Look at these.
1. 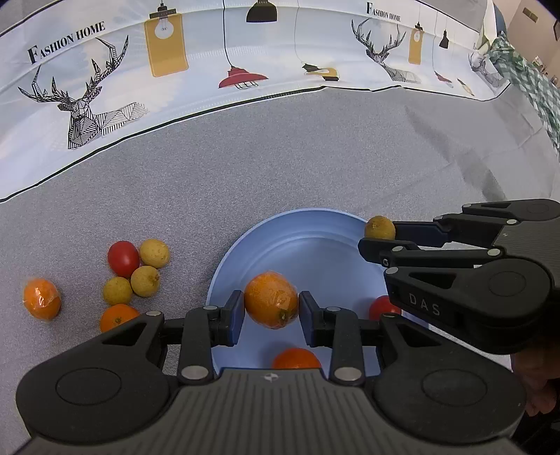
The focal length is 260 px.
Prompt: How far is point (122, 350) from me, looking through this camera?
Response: around 6.3cm

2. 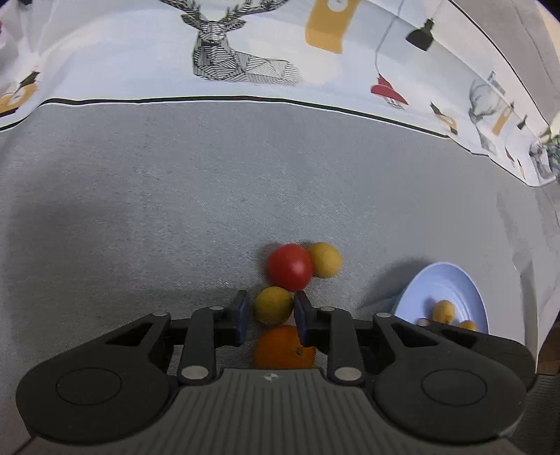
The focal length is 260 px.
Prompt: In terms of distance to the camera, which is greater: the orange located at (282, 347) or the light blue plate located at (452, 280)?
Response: the light blue plate

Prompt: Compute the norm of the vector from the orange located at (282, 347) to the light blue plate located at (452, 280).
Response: around 20.5cm

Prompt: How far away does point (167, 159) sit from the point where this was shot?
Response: around 17.7cm

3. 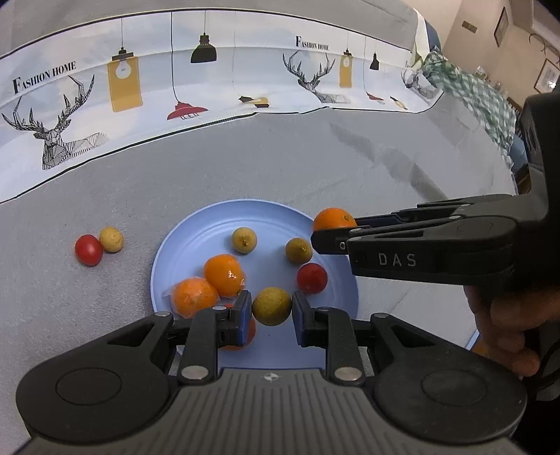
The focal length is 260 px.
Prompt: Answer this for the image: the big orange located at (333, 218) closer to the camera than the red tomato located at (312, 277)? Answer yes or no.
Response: yes

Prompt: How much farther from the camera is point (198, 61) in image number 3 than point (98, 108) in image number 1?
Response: 14.0cm

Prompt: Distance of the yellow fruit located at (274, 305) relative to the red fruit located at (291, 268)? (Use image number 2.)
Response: around 2.9cm

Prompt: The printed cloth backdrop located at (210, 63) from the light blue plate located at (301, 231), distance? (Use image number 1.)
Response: around 32.2cm

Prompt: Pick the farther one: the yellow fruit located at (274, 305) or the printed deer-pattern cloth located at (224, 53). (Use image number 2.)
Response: the printed deer-pattern cloth

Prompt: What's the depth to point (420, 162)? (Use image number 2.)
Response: around 28.9cm

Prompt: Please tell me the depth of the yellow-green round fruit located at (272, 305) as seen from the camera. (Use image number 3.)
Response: around 13.9cm

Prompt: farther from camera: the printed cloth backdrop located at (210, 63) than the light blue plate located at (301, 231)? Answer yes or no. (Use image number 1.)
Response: yes

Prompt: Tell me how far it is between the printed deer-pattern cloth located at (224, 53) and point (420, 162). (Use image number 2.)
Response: around 27.2cm

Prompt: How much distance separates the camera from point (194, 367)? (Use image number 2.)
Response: around 6.3cm

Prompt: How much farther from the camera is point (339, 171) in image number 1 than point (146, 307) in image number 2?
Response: 15.2cm

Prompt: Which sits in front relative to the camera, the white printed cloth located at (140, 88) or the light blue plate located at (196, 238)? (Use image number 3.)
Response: the light blue plate

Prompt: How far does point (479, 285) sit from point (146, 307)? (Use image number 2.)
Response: around 39.0cm

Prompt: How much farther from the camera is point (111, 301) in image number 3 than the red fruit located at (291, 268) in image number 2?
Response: 4.0cm

